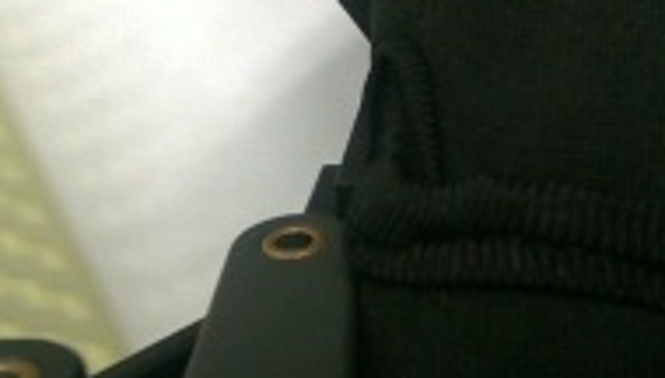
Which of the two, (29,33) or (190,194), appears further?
(29,33)

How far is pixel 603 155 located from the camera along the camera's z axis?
7.0 centimetres

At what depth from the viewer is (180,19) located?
0.831 ft

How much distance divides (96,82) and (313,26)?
70mm

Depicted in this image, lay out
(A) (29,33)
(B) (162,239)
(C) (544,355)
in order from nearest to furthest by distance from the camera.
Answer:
1. (C) (544,355)
2. (B) (162,239)
3. (A) (29,33)

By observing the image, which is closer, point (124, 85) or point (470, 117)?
point (470, 117)

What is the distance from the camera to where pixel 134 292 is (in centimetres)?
22.9

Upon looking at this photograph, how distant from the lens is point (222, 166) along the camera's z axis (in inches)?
9.20

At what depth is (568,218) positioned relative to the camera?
0.220 ft

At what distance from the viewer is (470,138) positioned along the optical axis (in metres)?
0.075

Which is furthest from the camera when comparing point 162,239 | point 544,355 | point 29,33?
point 29,33

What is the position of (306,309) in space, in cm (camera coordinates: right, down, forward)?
(-0.2, 1.1, 7.1)

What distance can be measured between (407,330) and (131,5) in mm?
215

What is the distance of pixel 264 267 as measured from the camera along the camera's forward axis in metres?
0.078

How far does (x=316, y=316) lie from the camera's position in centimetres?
7.0

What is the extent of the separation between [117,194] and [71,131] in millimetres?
27

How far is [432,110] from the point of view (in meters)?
0.078

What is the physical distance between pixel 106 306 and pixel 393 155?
16.8 centimetres

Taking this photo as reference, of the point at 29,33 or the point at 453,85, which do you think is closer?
the point at 453,85

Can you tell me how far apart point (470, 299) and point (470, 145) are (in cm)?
1.6

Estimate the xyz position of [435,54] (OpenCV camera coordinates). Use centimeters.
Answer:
(1.1, -1.4, 7.8)

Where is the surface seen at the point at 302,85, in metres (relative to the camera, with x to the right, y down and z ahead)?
(-0.008, -0.031, 0.235)

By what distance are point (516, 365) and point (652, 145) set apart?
26 mm
